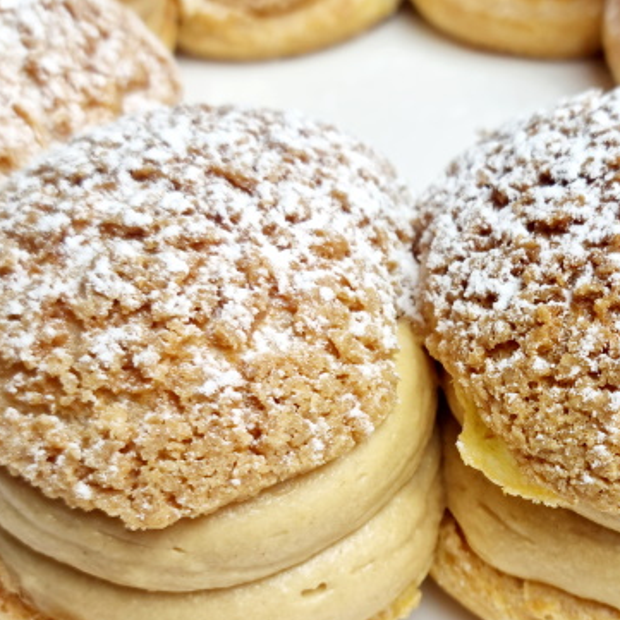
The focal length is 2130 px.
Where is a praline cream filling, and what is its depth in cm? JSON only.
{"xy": [232, 550], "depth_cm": 24.1}
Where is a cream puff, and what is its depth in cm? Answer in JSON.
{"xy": [174, 414], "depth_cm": 23.5}
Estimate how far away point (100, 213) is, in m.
0.244
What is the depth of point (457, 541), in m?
0.267
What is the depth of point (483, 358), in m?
0.247
